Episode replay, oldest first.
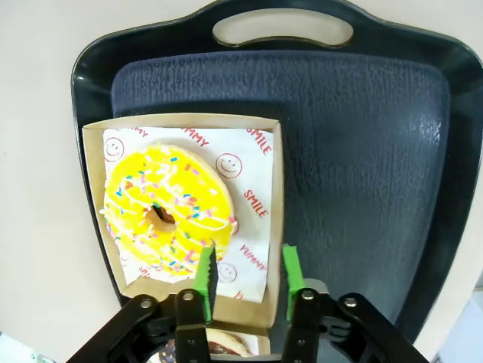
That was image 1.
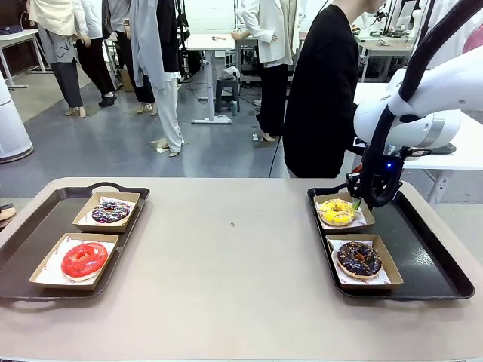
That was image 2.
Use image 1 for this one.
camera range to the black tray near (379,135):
17.1 cm.
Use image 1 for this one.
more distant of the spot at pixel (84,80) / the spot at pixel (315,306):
The spot at pixel (84,80).
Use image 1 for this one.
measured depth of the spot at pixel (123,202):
16.4 cm.
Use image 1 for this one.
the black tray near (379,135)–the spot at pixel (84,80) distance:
20.6 cm.
